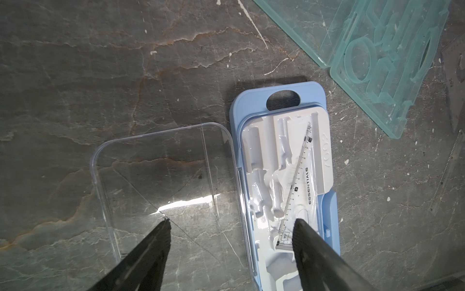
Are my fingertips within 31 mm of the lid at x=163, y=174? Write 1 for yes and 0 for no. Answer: 0
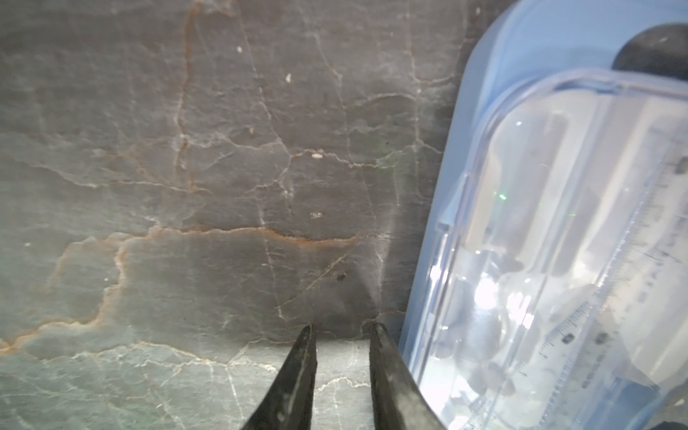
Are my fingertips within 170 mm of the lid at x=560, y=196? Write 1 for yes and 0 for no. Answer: 1
